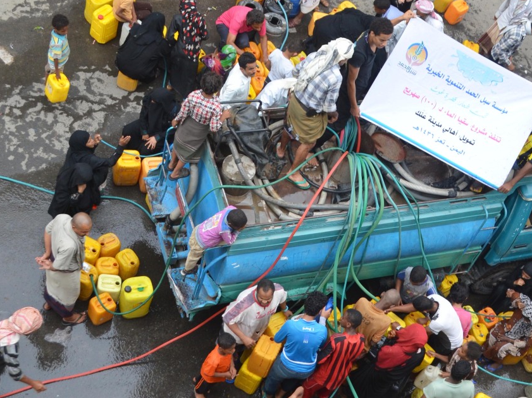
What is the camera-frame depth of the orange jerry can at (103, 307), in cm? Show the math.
Opposite edges: (101, 292), (101, 324)
Actual span across the line of sight ≈ 30.0 cm
Span in the image = 324 - 292 = 32 px
Focal length ≈ 800 px
Depth = focal length · actual span / span in the image = 800 · 30.0 / 32 = 750.0 cm
